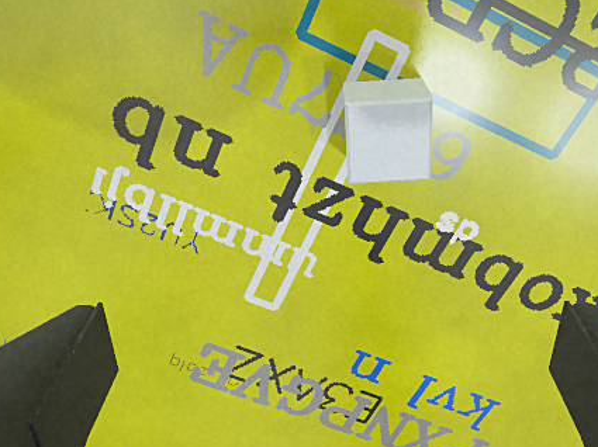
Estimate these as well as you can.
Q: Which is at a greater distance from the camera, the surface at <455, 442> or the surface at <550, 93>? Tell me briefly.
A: The surface at <455, 442> is deeper.
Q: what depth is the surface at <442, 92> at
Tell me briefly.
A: 19.7 cm from the camera.
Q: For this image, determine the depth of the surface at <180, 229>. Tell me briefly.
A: The depth is 22.5 cm.
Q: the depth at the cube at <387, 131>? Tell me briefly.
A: 17.8 cm, roughly.
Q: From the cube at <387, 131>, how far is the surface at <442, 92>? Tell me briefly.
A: That's roughly 3.3 cm.
